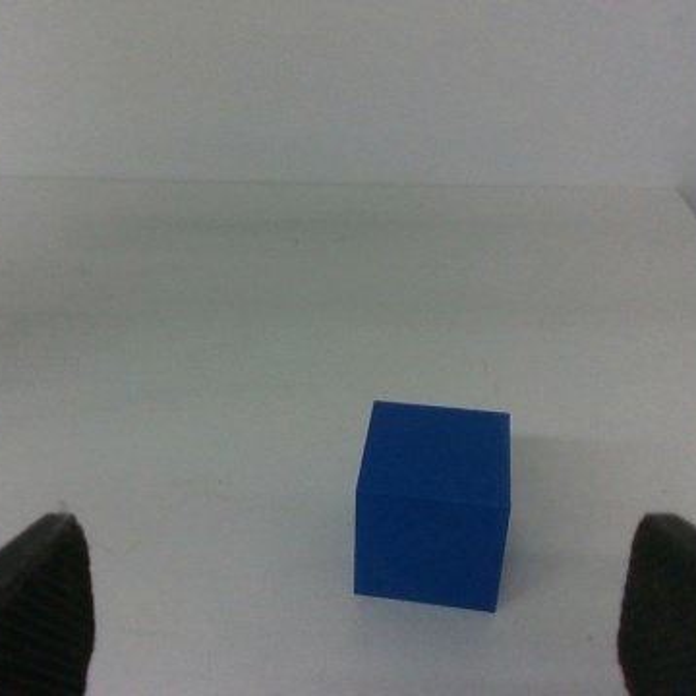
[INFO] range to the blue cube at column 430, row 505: 11.0 in
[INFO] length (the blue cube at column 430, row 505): 2.7 in
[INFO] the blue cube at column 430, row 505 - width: 1.9 in
